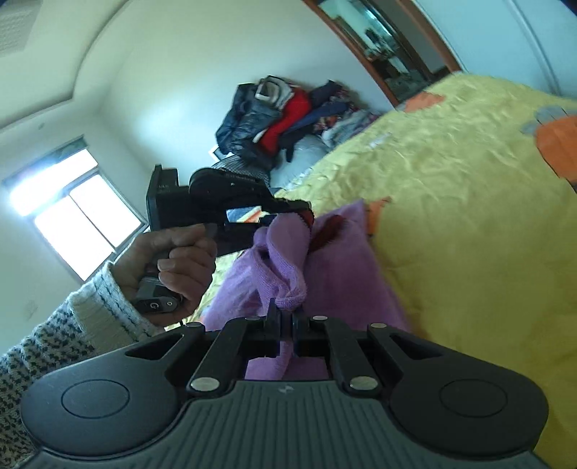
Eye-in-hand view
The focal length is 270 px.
- Say whether pixel column 137, row 147 is located less than 2 m from the camera that shot this.
A. No
B. Yes
- A
- Say whether pixel column 319, row 340 is located less than 0.15 m from the camera that shot this.
A. No
B. Yes
- B
- Say whether pixel column 328, row 75 is located less than 4.6 m from the camera that shot this.
A. No
B. Yes
- B
- Say whether pixel column 201, row 90 is located less than 1.4 m from the camera that shot this.
A. Yes
B. No
- B
- Say whether pixel column 345, row 333 is located less than 0.056 m from the camera that shot this.
A. Yes
B. No
- B
